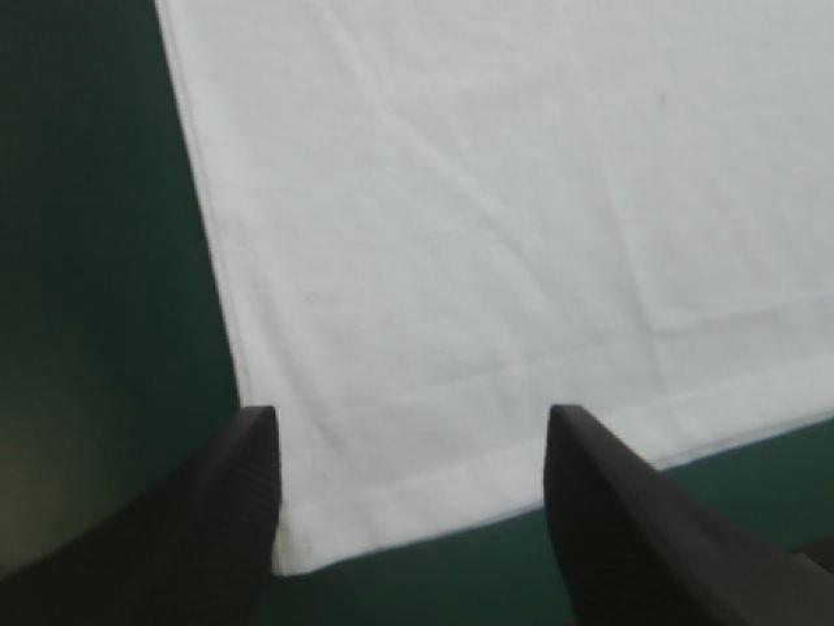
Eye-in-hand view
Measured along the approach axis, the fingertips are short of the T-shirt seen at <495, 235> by 14.5 centimeters.
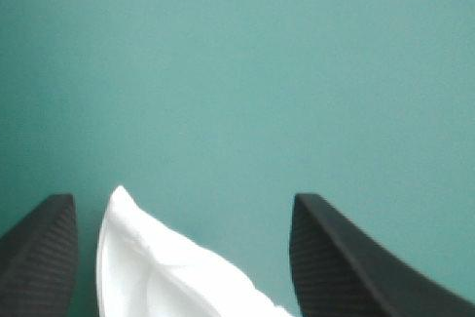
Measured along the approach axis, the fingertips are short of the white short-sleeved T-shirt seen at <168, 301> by 4.3 centimeters.
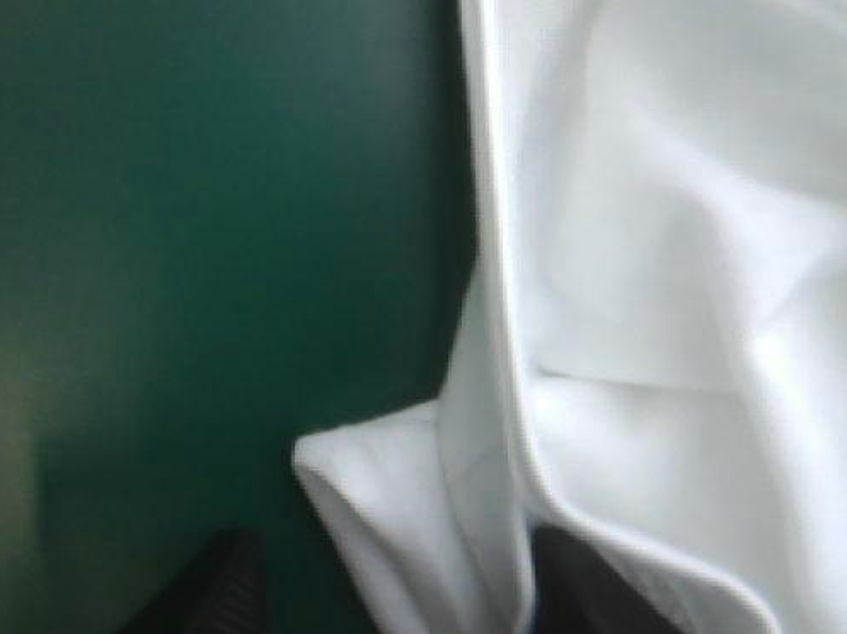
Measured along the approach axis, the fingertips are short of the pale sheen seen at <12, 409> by 0.5 centimeters.
